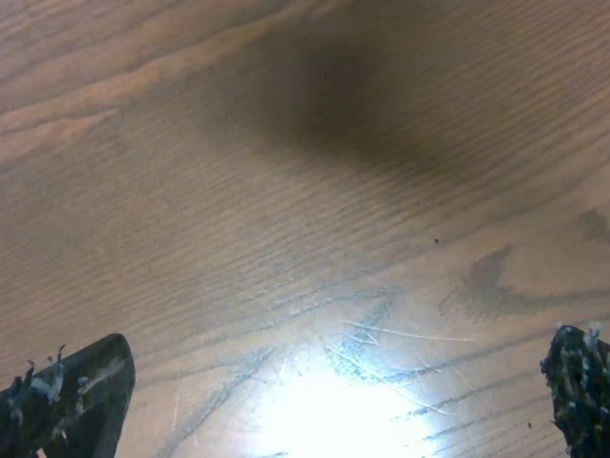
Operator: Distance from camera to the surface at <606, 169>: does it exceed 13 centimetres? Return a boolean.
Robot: true
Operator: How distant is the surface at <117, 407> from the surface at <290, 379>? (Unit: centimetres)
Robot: 17.9
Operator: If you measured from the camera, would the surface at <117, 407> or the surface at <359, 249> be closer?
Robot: surface at <117, 407>
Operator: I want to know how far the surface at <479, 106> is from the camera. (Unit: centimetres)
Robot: 24.5
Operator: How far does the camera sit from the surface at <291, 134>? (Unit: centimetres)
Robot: 25.9
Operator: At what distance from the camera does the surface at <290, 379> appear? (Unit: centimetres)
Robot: 25.5
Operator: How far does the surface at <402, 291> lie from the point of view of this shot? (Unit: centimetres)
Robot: 24.8
